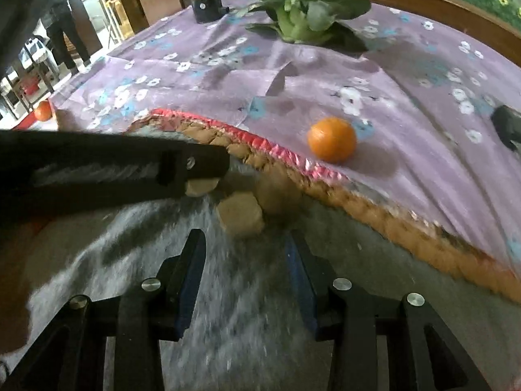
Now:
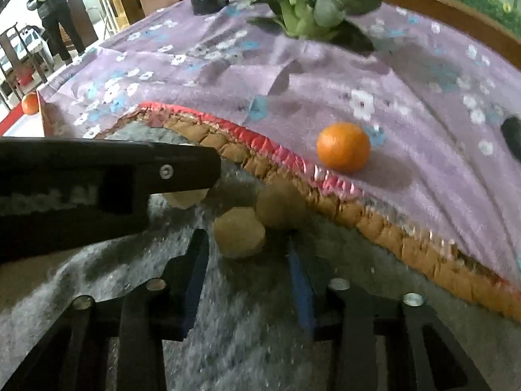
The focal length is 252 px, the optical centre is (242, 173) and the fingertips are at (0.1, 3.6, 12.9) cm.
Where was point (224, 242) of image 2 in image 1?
[228, 222]
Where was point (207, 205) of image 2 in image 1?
[213, 196]
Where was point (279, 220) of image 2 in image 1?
[276, 208]
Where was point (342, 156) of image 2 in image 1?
[329, 148]
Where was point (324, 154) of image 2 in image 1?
[314, 147]
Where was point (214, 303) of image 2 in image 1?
[218, 278]
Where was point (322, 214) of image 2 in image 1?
[311, 197]
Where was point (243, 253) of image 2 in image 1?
[244, 233]
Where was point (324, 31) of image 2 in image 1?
[317, 35]
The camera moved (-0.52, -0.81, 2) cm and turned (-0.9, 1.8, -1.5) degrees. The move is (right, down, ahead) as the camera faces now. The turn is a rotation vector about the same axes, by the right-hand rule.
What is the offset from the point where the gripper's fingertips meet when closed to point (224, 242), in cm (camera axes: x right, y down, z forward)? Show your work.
Same point in image 1: (228, 222)
Lens distortion: small
Corrected for the turn = (228, 222) rotated by (0.9, -1.8, 1.5) degrees = (219, 218)
Parallax in y = 218 - 242 = -24 px
Pixels from centre = 218 - 173 = 45 px
Depth = (focal length * move down - pixels from centre * move ahead) / parallax = (252 * (-0.81) - 45 * 2) / (-24) = (-204.12 - 90) / (-24) = -294.12 / (-24) = 12.3 cm
Right of the camera = (x - centre x) * depth / focal length = (224 - 242) * 12.3 / 252 = -0.9 cm
Down from the camera = (y - centre y) * depth / focal length = (242 - 173) * 12.3 / 252 = 3.4 cm
Offset = (right, down, depth) - fingertips = (-0.9, 3.4, 12.3) - (0.1, 3.6, 12.9) = (-1.0, -0.2, -0.6) cm
Is that point where the fingertips would close? yes
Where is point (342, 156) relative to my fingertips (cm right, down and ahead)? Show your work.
Same point in image 1: (329, 148)
Lens distortion: small
Corrected for the turn = (329, 148) rotated by (0.9, -1.8, 1.5) degrees = (321, 146)
Parallax in x = 321 - 342 = -21 px
Pixels from centre = 321 - 242 = 79 px
Depth = (focal length * move right - pixels from centre * move ahead) / parallax = (252 * (-0.52) - 79 * 2) / (-21) = (-131.04 - 158) / (-21) = -289.04 / (-21) = 13.8 cm
Right of the camera ~ 5.8 cm
Down from the camera ~ -1.0 cm
Offset = (right, down, depth) - fingertips = (5.8, -1.0, 13.8) - (0.1, 3.6, 12.9) = (5.7, -4.6, 0.9) cm
Is that point where the fingertips would close? no
